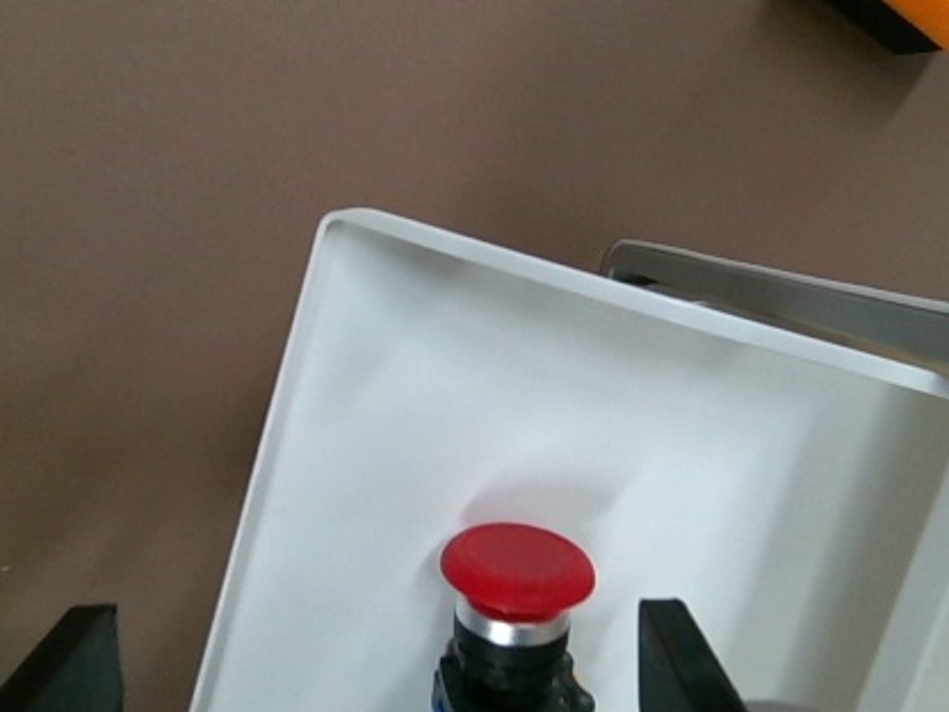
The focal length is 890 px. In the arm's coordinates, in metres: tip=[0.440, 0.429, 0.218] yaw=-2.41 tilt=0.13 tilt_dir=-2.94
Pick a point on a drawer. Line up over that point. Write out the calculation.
Drawer: at (366, 432)
Going straight down, the gripper lands at: (362, 481)
Error right in the picture ≈ 0.002 m
Error up in the picture ≈ 0.013 m
Picture right, in the arm's axes = (cos(yaw), sin(yaw)) = (cos(-2.41), sin(-2.41)) = (-0.744, -0.668)
Picture up, in the arm's axes = (-sin(yaw), cos(yaw)) = (0.668, -0.744)
Move = error right * picture right + error up * picture up = 0.002 * (-0.744, -0.668) + 0.013 * (0.668, -0.744) = (0.007, -0.011) m
New position = tip + move = (0.440, 0.429) + (0.007, -0.011) = (0.447, 0.418) m
Length of the move = sqrt(0.007^2 + (-0.011)^2) = 0.013 m
Already lined up (within 0.02 m)? 0.013 < 0.02, so yes
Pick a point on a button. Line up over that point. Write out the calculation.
Button: at (516, 662)
Going straight down, the gripper lands at: (362, 481)
Error right in the picture ≈ 0.035 m
Error up in the picture ≈ -0.038 m
Picture right, in the arm's axes = (cos(yaw), sin(yaw)) = (cos(-2.41), sin(-2.41)) = (-0.744, -0.668)
Picture up, in the arm's axes = (-sin(yaw), cos(yaw)) = (0.668, -0.744)
Move = error right * picture right + error up * picture up = 0.035 * (-0.744, -0.668) + (-0.038) * (0.668, -0.744) = (-0.051, 0.005) m
New position = tip + move = (0.440, 0.429) + (-0.051, 0.005) = (0.389, 0.434) m
Length of the move = sqrt((-0.051)^2 + 0.005^2) = 0.051 m
Already lined up (within 0.02 m)? 0.051 >= 0.02, so no
